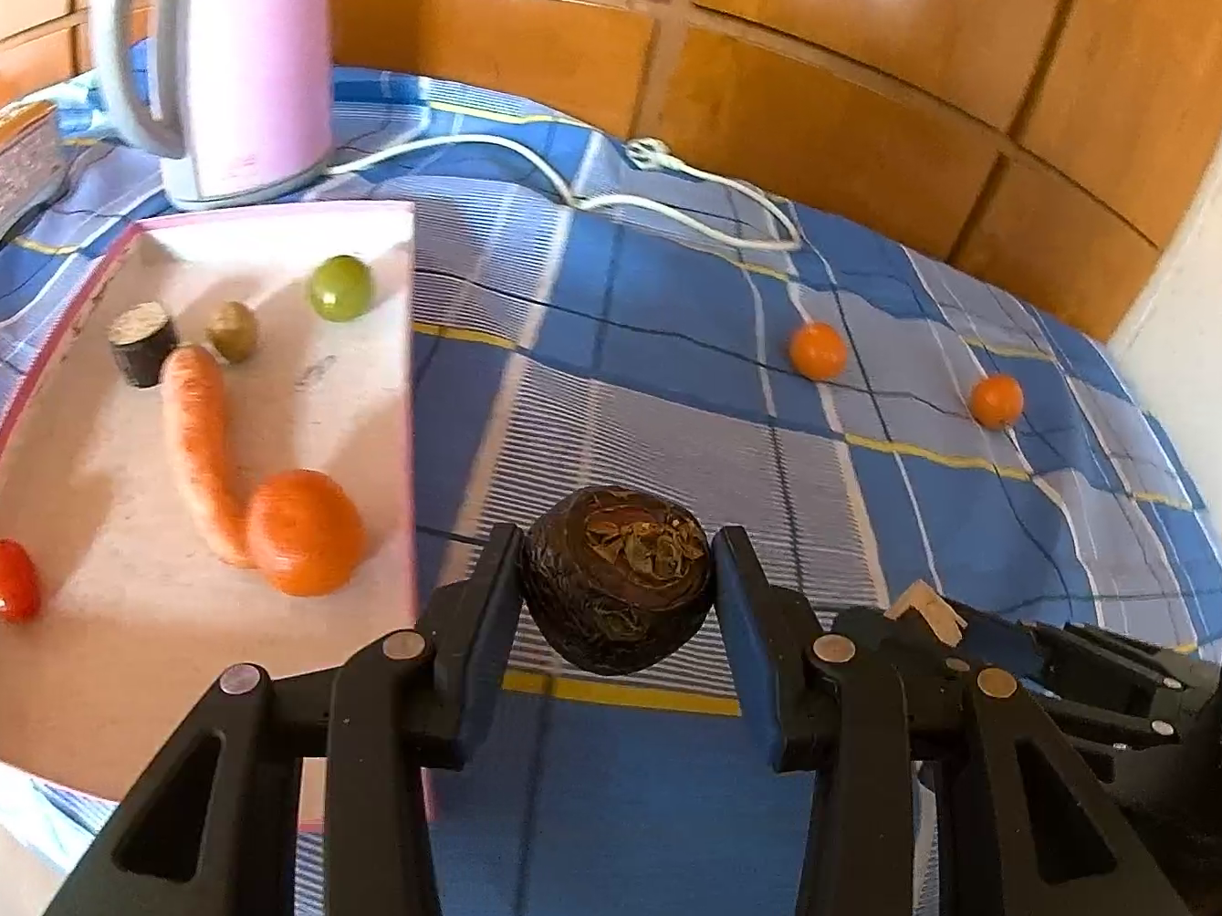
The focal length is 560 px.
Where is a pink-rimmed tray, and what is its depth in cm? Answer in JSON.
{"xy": [182, 622], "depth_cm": 13.0}
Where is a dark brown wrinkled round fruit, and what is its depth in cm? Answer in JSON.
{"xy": [618, 581], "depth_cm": 10.2}
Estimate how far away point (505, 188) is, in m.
0.356
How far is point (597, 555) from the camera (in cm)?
10.4
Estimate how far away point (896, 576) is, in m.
0.220
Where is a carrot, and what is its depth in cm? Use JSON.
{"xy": [192, 383], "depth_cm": 16.6}
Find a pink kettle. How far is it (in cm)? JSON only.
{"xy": [237, 115], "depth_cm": 26.7}
